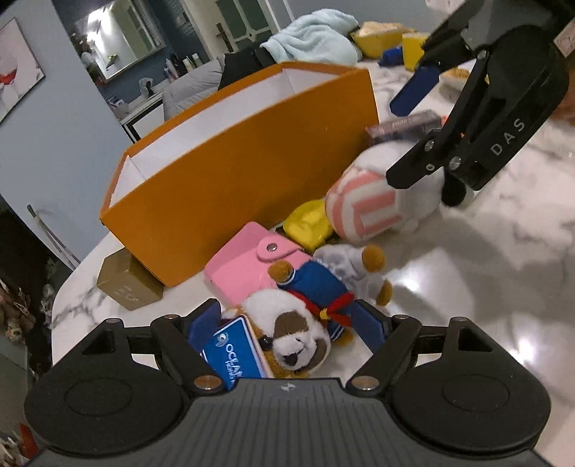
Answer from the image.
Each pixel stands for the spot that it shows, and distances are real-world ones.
Question: how far away is the spot at pixel (258, 201) from the spot at pixel (513, 230)
Tell me briefly.
Answer: Around 24.8 cm.

Question: distance the spot at pixel (403, 91) and the spot at pixel (153, 252)
Tell me briefly.
Answer: Somewhere around 26.7 cm.

Question: Give me the range from the camera to the spot at pixel (403, 91). Tell me briefly.
Answer: 17.5 cm.

Question: Please tell me the depth of the spot at pixel (183, 147) as seen from the camera. Tell me briefly.
Answer: It's about 38.7 cm away.

Question: So how far away from us is the spot at pixel (470, 180) in this picture? Tell me briefly.
Answer: Roughly 10.0 cm from the viewpoint.

Question: Given 50 cm, is the spot at pixel (207, 273) nearer the camera than that?
Answer: Yes

